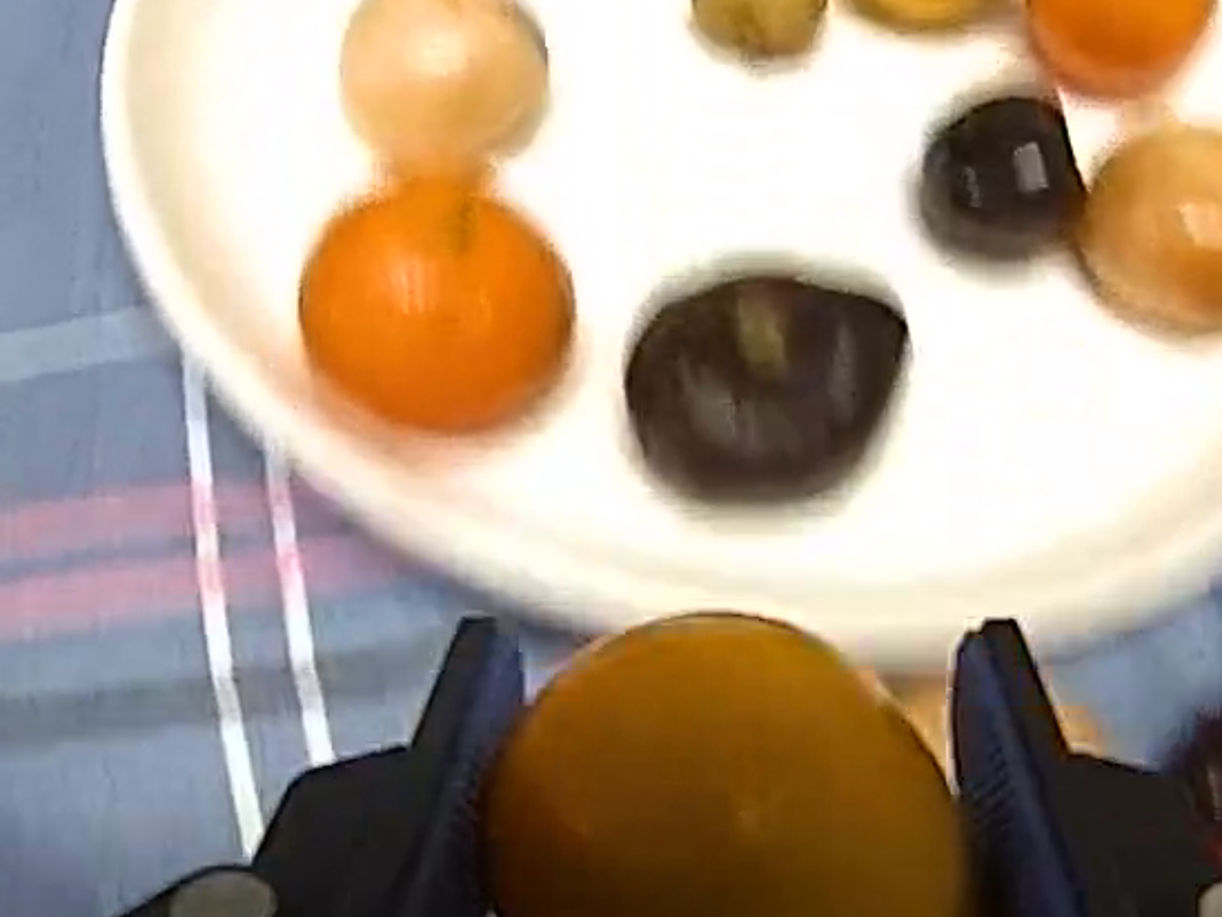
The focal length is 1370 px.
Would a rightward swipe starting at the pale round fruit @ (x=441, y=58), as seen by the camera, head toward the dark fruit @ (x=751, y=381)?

yes

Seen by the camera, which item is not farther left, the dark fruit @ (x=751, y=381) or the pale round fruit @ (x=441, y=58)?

the dark fruit

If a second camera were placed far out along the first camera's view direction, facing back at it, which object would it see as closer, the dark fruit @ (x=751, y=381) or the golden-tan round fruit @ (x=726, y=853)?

the dark fruit

